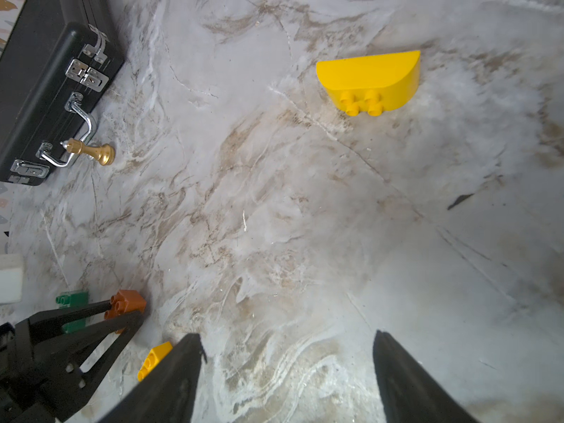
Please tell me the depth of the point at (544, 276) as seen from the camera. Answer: ~12.0 cm
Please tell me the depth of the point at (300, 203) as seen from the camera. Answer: ~19.3 cm
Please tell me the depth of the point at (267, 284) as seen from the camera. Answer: ~20.0 cm
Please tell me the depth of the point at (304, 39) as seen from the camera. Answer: ~20.6 cm
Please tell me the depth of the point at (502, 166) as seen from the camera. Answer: ~13.3 cm
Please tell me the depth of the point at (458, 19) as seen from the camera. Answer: ~15.0 cm
